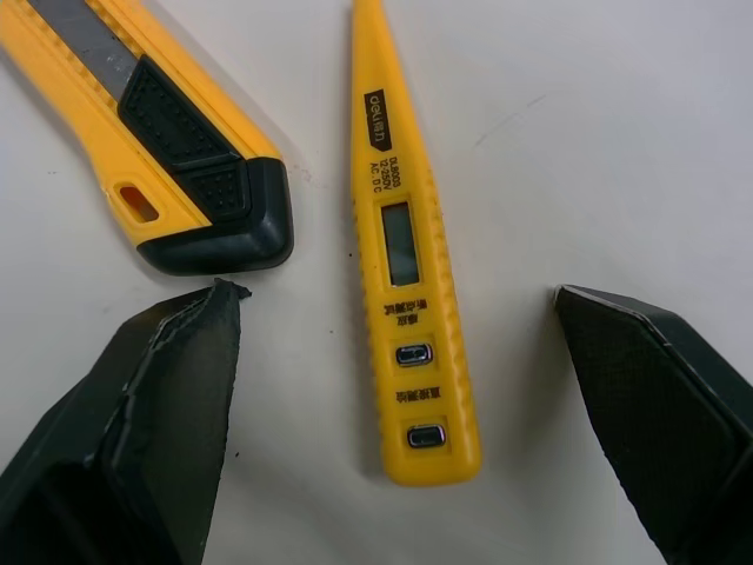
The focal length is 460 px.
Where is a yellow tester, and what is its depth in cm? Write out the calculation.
Location: (430, 430)
Edges: (360, 247), (444, 235)
Span in pixels = √((444 − 360)² + (247 − 235)²) = 85 px
True span ≈ 1.8 cm
Distance from the camera = focal length × true span ÷ span in pixels = 460 × 1.8 ÷ 85 = 9.7 cm
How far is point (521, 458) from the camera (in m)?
0.098
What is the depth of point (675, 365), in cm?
6.4
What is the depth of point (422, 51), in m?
0.118
